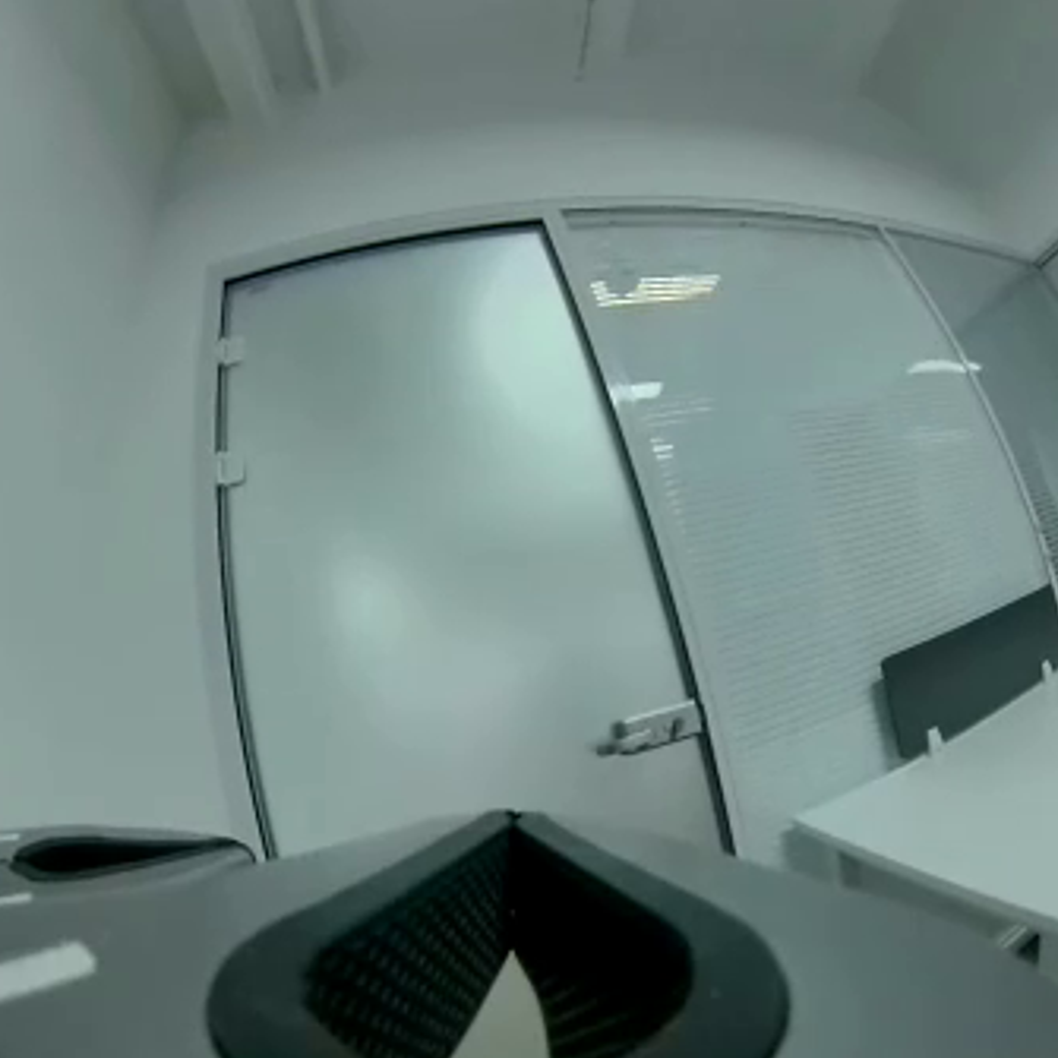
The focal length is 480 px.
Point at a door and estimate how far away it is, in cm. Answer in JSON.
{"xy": [418, 544], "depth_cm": 90.9}
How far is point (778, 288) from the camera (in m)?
1.109
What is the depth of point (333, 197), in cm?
108.2
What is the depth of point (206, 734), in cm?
77.5
